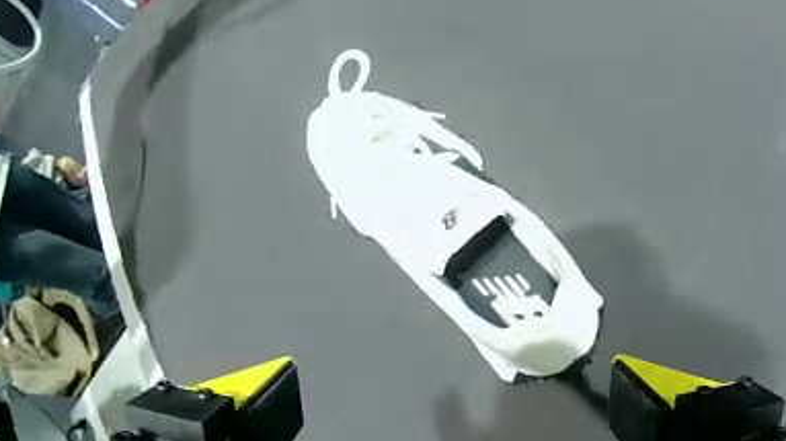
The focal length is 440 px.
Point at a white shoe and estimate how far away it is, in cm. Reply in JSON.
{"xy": [401, 177], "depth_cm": 27.4}
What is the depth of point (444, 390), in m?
0.315
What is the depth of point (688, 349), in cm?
27.8
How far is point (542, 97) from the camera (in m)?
0.370
